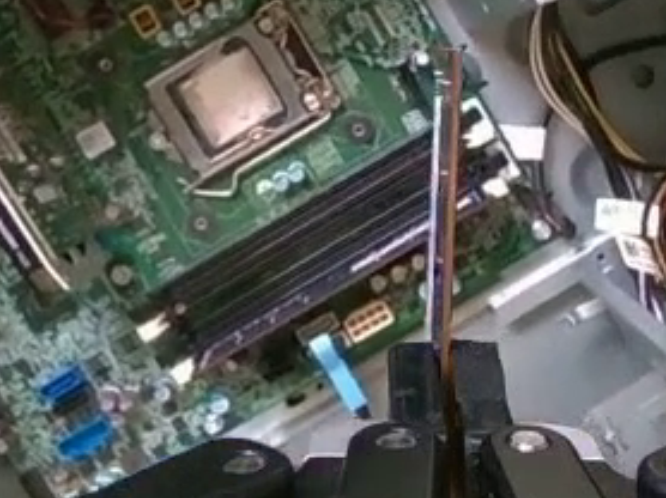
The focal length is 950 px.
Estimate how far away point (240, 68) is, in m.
0.381
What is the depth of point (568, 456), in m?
0.118
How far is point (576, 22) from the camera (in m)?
0.396
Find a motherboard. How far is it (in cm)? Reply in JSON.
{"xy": [118, 111], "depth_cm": 38.7}
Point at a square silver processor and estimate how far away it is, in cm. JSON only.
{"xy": [235, 99], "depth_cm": 38.2}
